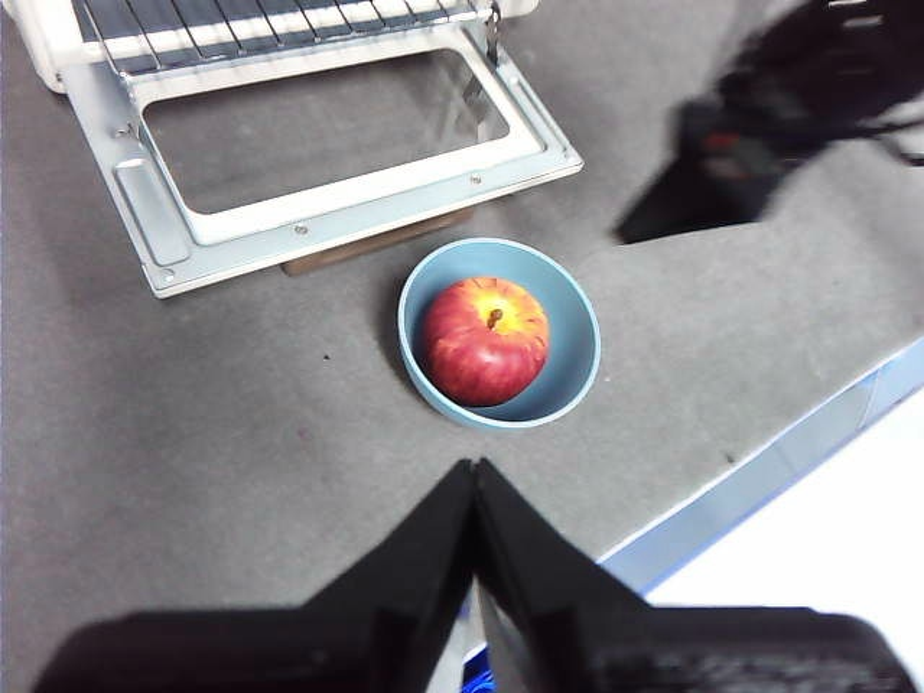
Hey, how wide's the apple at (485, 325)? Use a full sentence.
To fit around the apple at (485, 325), the fingers should spread 6.9 centimeters.

